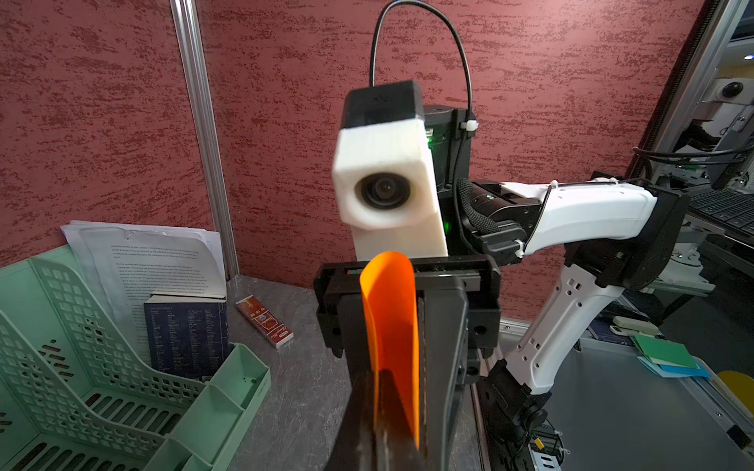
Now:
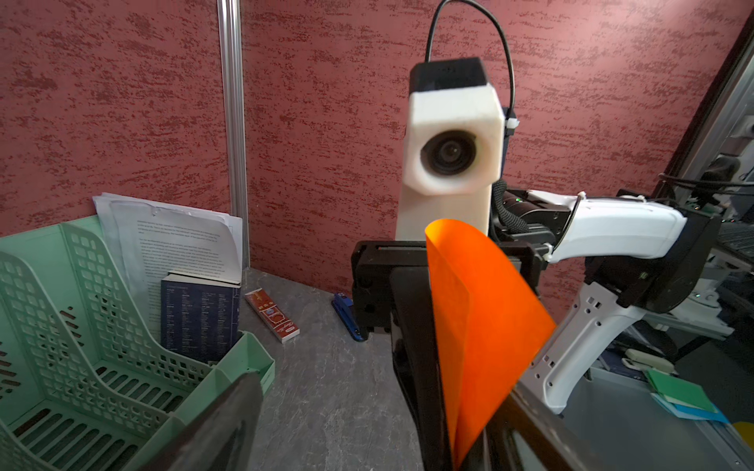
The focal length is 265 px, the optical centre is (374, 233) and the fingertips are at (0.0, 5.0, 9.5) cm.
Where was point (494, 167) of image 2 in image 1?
[429, 202]
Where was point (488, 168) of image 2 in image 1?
[424, 203]
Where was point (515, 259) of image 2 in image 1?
[474, 274]
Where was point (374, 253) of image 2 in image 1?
[342, 279]
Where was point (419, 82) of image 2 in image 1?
[348, 117]
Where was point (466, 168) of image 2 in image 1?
[403, 203]
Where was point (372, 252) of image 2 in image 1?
[340, 278]
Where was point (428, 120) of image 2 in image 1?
[351, 165]
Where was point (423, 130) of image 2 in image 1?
[348, 175]
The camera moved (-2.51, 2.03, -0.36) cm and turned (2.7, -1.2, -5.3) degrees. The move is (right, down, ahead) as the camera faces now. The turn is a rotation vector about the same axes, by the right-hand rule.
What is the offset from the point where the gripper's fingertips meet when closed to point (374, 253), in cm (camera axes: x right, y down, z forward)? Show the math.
In image 1: (342, 279)
Lens distortion: small
Without the rotation = (342, 279) rotated by (-2.7, 1.2, 5.3) degrees = (343, 289)
Disparity in y = 289 - 253 = 36 px
Pixels from centre = 289 - 233 = 56 px
Depth = (focal length × move down - pixels from centre × move ahead) / disparity = (265 × 2.03 - 56 × (-0.36)) / 36 = (537.95 - (-20.16)) / 36 = 558.11 / 36 = 15.5 cm
Right of the camera = (x - centre x) × depth / focal length = (374 - 374) × 15.5 / 265 = 0.0 cm
Down from the camera = (y - centre y) × depth / focal length = (253 - 233) × 15.5 / 265 = 1.2 cm
Offset = (right, down, depth) - fingertips = (0.0, 1.2, 15.5) - (0.0, 5.0, 9.5) = (0.0, -3.8, 6.0) cm
Between the fingers? no
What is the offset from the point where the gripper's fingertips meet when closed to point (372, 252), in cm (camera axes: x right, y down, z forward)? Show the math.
In image 1: (340, 278)
Lens distortion: small
Without the rotation = (340, 278) rotated by (-2.7, 1.2, 5.3) degrees = (341, 288)
Disparity in y = 288 - 252 = 36 px
Pixels from centre = 288 - 233 = 55 px
Depth = (focal length × move down - pixels from centre × move ahead) / disparity = (265 × 2.03 - 55 × (-0.36)) / 36 = (537.95 - (-19.8)) / 36 = 557.75 / 36 = 15.5 cm
Right of the camera = (x - centre x) × depth / focal length = (372 - 374) × 15.5 / 265 = -0.1 cm
Down from the camera = (y - centre y) × depth / focal length = (252 - 233) × 15.5 / 265 = 1.1 cm
Offset = (right, down, depth) - fingertips = (-0.1, 1.1, 15.5) - (0.0, 5.0, 9.5) = (-0.1, -3.9, 6.0) cm
Between the fingers? no
